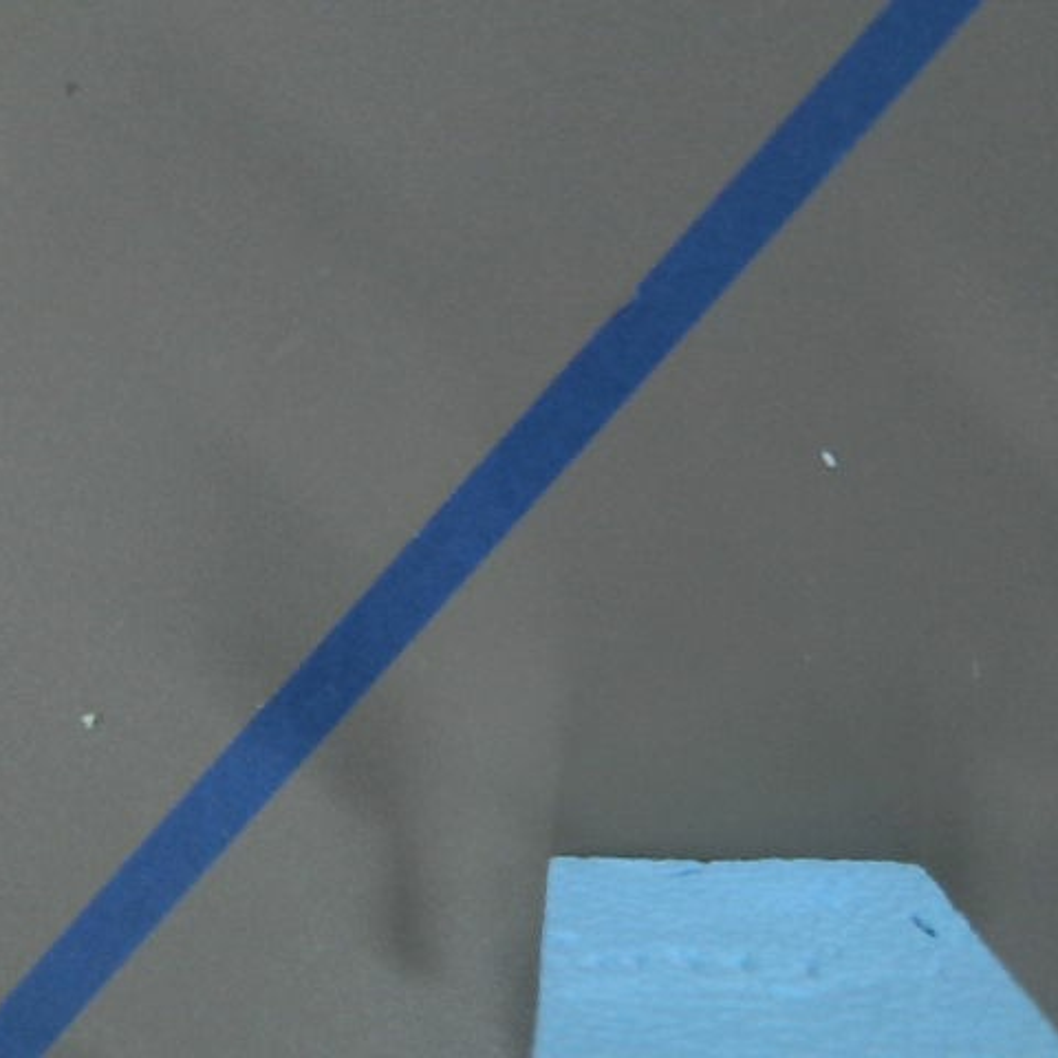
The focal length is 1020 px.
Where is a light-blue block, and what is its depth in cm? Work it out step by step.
Position in the image: (673, 957)
Edges: (543, 957), (992, 957)
Size in the image = 992 - 543 = 449 px
Physical size ~ 5.6 cm
Depth = focal length * physical size / size in the image = 1020 * 5.6 / 449 = 12.7 cm
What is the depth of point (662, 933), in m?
0.133
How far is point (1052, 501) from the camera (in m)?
0.156
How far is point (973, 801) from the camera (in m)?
0.159
